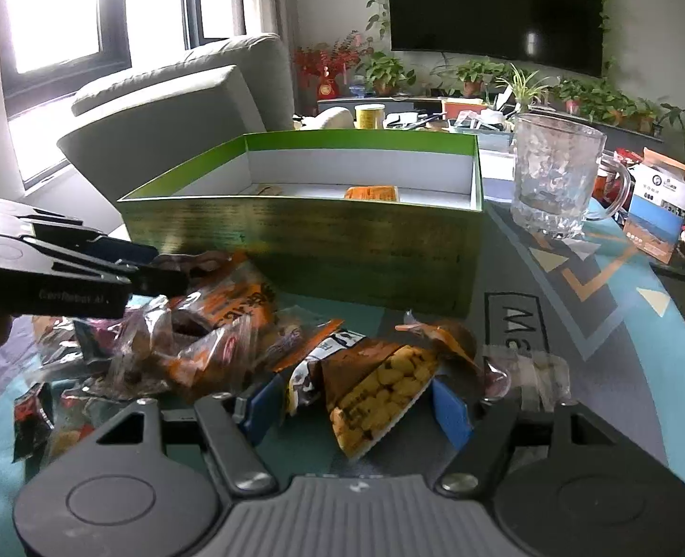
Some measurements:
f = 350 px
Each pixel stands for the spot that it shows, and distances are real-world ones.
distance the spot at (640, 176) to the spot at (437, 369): 0.759 metres
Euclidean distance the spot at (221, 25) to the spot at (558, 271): 2.468 metres
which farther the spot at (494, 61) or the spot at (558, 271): the spot at (494, 61)
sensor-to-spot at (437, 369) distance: 0.135 metres
